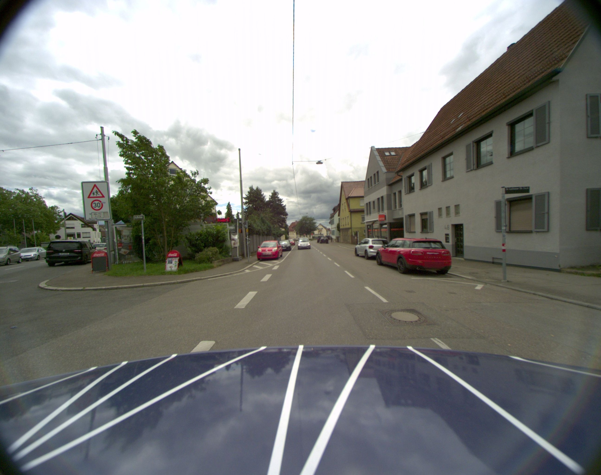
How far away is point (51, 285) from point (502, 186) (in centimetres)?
1946

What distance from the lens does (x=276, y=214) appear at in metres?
45.9

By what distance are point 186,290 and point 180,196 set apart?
6722mm

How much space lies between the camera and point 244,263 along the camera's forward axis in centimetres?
1508

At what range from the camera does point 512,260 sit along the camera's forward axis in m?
8.84

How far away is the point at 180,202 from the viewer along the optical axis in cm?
1345

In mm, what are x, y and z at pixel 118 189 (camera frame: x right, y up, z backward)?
(-9310, 2549, -10729)

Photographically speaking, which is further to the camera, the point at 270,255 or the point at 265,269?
the point at 270,255

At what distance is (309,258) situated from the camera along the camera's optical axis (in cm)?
1542

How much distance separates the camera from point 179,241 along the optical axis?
12.7 meters

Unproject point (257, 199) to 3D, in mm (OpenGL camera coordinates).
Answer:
(-9557, 8721, -45867)

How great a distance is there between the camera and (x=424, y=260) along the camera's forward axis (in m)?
7.80

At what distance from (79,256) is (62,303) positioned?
1343cm

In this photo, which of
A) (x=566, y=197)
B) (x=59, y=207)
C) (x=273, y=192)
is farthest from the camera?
(x=59, y=207)

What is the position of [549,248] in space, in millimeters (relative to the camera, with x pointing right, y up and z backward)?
(8797, -313, -7486)

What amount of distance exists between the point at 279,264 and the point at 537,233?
11663 mm

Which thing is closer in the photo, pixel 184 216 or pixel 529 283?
pixel 529 283

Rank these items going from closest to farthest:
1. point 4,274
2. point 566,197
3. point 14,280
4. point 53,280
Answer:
point 566,197
point 53,280
point 14,280
point 4,274

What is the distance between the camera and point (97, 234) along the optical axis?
73.6 meters

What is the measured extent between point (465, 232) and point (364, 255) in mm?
5685

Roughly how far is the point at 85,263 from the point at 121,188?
11.3 meters

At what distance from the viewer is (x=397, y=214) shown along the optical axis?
67.4 feet

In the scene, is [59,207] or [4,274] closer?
[4,274]
